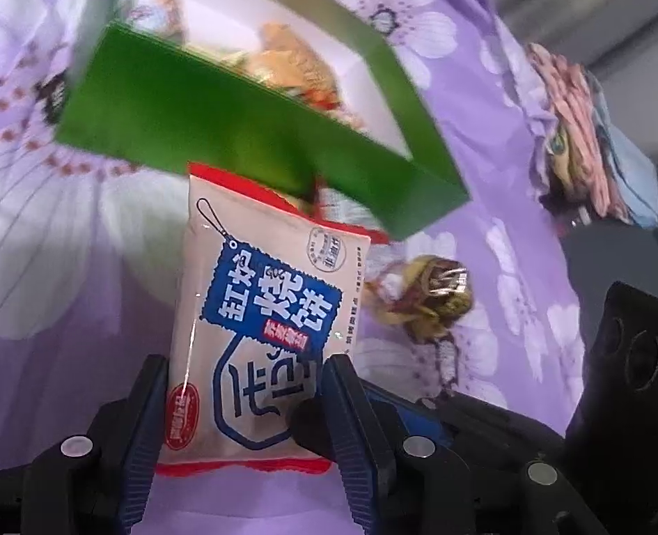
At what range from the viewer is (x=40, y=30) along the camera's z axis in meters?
0.167

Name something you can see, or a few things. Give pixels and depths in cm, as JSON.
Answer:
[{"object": "gold-wrapped candy", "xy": [428, 297], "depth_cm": 27.1}, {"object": "beige snack packet", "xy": [264, 329], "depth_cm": 12.0}, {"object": "green box", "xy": [254, 118], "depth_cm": 18.1}]

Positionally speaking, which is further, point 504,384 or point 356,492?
point 504,384

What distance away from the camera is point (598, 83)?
79.9cm

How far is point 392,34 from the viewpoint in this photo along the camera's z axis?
569 millimetres

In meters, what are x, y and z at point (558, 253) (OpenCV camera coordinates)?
(0.495, -0.026, 0.825)

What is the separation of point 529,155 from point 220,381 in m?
0.851

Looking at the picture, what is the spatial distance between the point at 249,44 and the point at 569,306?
769 millimetres

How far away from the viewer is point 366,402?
98 millimetres

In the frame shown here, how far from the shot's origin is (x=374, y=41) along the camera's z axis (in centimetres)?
38.2

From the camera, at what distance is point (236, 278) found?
4.50 inches

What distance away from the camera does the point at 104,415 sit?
3.18 inches

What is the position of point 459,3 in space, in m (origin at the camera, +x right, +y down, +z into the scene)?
(0.225, -0.407, 0.566)

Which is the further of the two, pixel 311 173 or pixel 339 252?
pixel 311 173

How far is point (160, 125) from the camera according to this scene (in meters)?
0.169

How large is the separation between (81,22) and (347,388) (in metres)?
0.230

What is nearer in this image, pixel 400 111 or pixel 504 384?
pixel 400 111
